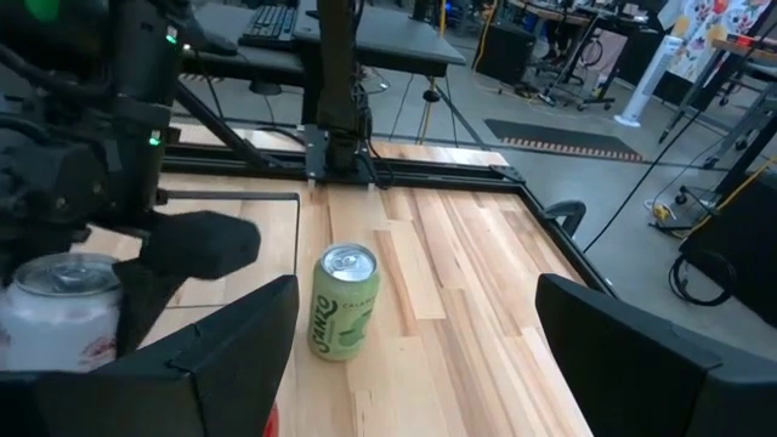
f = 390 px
Prompt: The green can at pixel [346, 281] sideways from the fingers: how far? Give it in mm.
Response: Left 47 millimetres.

Prompt: Compute the displacement from the fingertips to the white can at pixel [61, 301] in the end-effector frame. Give it in mm.
Response: Left 191 millimetres, down 61 millimetres, forward 90 millimetres.

Prompt: Along the viewing direction, how far away is the green can at pixel [346, 281]? Give it in mm.
Response: 357 millimetres.

